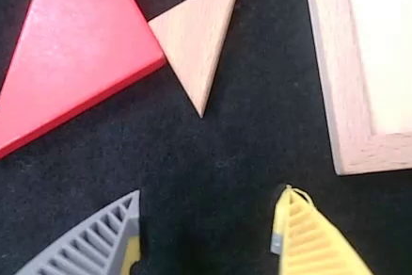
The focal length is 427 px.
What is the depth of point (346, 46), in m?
0.127
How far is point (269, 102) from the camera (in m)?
0.135
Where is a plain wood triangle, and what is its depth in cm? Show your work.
Pixel: (198, 30)
Opposite edges: (149, 22), (223, 43)
Size in the image = √((223 - 149)² + (43 - 22)²) = 77 px
True size ≈ 2.5 cm
Depth = focal length · true size / size in the image = 427 · 2.5 / 77 = 13.9 cm
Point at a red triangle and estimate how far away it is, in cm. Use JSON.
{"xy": [67, 45], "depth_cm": 13.9}
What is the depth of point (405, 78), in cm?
13.0
